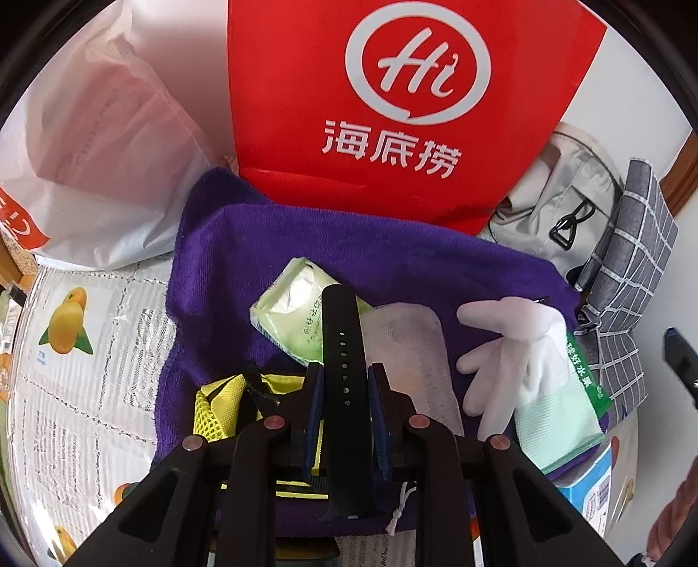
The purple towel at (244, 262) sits 17.8 cm from the camera.
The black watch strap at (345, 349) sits 13.1 cm from the camera.
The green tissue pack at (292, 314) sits 16.1 cm from the camera.
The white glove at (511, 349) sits 14.3 cm from the camera.
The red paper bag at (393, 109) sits 13.2 cm from the camera.
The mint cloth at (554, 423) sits 12.4 cm from the camera.
